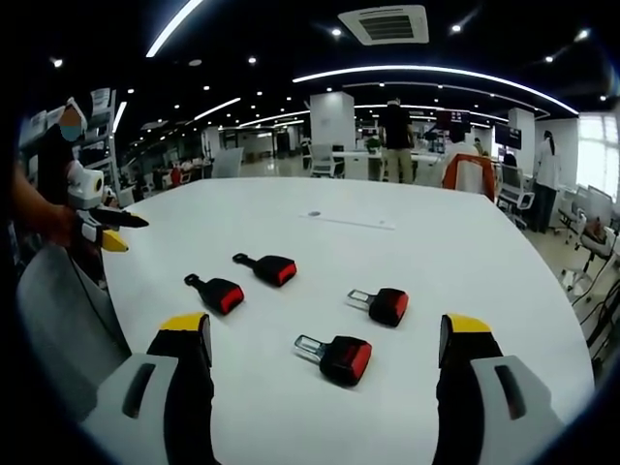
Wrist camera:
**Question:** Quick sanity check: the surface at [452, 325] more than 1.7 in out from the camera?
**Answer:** yep

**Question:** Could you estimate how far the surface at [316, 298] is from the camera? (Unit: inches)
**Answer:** About 12.3 in from the camera.

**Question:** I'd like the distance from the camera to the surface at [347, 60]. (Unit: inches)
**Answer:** Looks like 128.9 in.

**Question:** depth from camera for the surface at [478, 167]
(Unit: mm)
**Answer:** I'd say 1738 mm.

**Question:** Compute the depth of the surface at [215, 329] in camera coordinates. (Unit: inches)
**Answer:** The surface at [215, 329] sits about 9.7 in away.

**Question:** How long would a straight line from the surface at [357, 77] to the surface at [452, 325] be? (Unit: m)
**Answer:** Close to 5.629 m.

